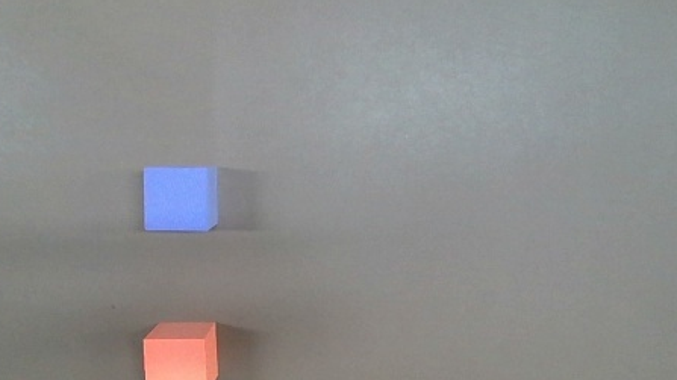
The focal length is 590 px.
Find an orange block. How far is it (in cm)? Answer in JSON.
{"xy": [179, 348], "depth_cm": 57.6}
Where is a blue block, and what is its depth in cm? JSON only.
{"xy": [179, 194], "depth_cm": 55.0}
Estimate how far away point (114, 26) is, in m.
0.59
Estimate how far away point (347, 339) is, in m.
0.63
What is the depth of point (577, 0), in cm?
56.7
